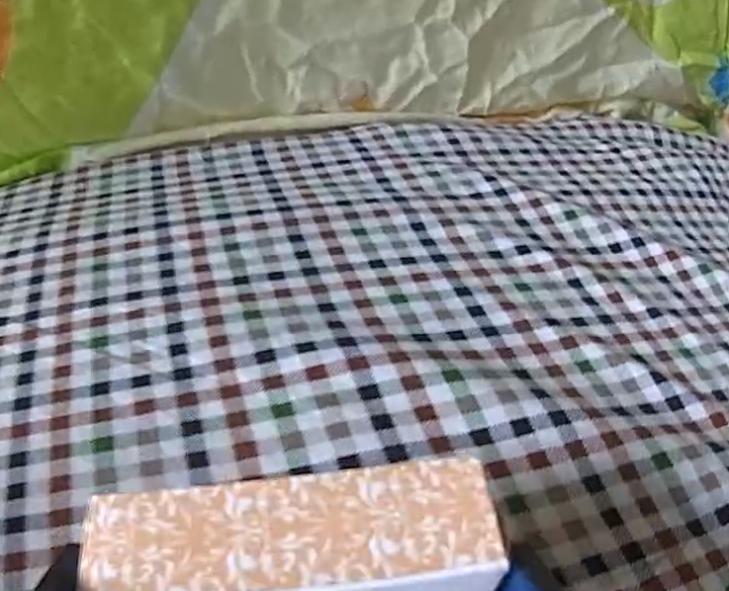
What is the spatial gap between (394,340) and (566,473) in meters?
0.07

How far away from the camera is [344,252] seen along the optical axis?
25.5 centimetres

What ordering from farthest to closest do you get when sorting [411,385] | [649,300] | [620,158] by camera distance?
[620,158] > [649,300] > [411,385]

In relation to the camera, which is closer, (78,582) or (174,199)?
(78,582)

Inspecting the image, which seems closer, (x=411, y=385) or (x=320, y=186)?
(x=411, y=385)

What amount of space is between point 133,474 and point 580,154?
31.7cm

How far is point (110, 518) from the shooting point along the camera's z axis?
0.320 feet

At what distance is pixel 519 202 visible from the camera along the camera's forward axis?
30.2 cm

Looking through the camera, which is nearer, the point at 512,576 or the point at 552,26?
the point at 512,576

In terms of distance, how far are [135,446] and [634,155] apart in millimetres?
342

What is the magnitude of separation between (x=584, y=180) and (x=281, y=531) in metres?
0.29

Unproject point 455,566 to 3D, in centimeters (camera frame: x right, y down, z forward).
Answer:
(1.6, 4.5, 9.4)

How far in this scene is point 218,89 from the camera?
1.031 feet

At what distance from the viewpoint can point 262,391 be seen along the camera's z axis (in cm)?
18.6

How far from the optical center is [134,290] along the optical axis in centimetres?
22.5

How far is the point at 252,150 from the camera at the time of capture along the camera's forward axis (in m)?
0.33

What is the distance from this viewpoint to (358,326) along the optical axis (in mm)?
217

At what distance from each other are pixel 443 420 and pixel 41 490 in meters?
0.12

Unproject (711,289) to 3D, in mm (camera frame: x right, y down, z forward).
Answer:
(171, -10, 264)

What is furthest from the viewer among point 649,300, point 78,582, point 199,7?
point 199,7

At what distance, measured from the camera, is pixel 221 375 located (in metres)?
0.19

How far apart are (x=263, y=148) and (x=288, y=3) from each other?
85 mm

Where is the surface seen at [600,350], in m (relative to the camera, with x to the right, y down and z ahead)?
(0.090, 0.018, 0.217)
